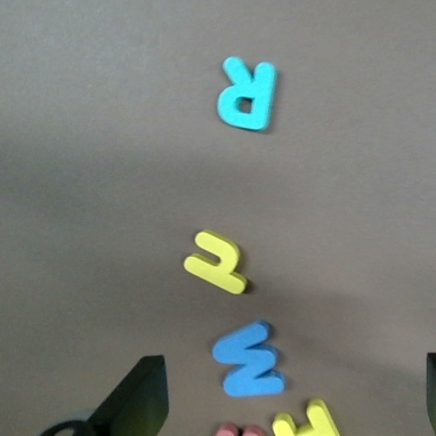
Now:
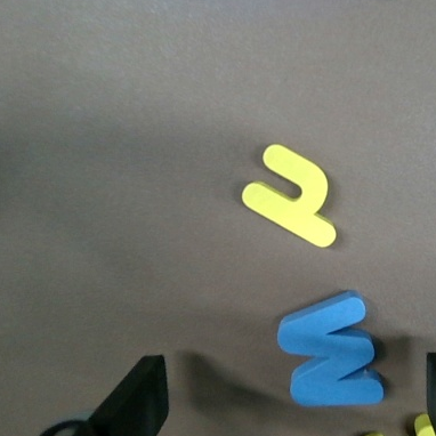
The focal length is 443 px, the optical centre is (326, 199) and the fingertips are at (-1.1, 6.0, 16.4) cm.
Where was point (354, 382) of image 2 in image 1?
[265, 380]
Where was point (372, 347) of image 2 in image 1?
[274, 356]
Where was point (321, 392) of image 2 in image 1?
[244, 387]
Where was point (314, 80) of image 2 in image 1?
[225, 187]
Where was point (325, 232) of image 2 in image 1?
[238, 284]
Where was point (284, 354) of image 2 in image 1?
[217, 364]
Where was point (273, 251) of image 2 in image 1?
[206, 297]
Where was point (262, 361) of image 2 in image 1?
[202, 369]
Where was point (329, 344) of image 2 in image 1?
[246, 355]
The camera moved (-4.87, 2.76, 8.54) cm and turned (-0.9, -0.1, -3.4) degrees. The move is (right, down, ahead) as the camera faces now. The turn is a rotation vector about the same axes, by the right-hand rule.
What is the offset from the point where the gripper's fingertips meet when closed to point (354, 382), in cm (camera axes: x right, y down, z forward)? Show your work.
Same point in image 1: (265, 380)
Lens distortion: small
Corrected for the turn = (265, 380) rotated by (0.9, 0.1, 3.4) degrees = (256, 368)
Shift in x = 256 - 354 = -98 px
Pixels from centre = 256 - 326 = -70 px
Depth = (focal length * move right - pixels from centre * move ahead) / shift = (443 * (-4.87) - (-70) * 8.54) / (-98) = (-2157.41 - (-597.8)) / (-98) = -1559.61 / (-98) = 15.9 cm
Right of the camera = (x - centre x) * depth / focal length = (354 - 326) * 15.9 / 443 = 1.0 cm
Down from the camera = (y - centre y) * depth / focal length = (382 - 199) * 15.9 / 443 = 6.6 cm
From the fingertips = (right, down, depth) - fingertips = (1.0, 6.6, 15.9) - (-1.1, 6.0, 16.4) = (2.1, 0.6, -0.5) cm
Between the fingers? maybe
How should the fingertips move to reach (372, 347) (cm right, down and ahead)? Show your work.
Same point in image 1: (274, 356)
Lens distortion: small
Corrected for the turn = (274, 356) rotated by (0.9, 0.1, 3.4) degrees = (266, 345)
Shift in x = 266 - 372 = -106 px
Pixels from centre = 266 - 326 = -60 px
Depth = (focal length * move right - pixels from centre * move ahead) / shift = (443 * (-4.87) - (-60) * 8.54) / (-106) = (-2157.41 - (-512.4)) / (-106) = -1645.01 / (-106) = 15.5 cm
Right of the camera = (x - centre x) * depth / focal length = (372 - 326) * 15.5 / 443 = 1.6 cm
Down from the camera = (y - centre y) * depth / focal length = (347 - 199) * 15.5 / 443 = 5.2 cm
From the fingertips = (right, down, depth) - fingertips = (1.6, 5.2, 15.5) - (-1.1, 6.0, 16.4) = (2.7, -0.8, -0.9) cm
Between the fingers? maybe
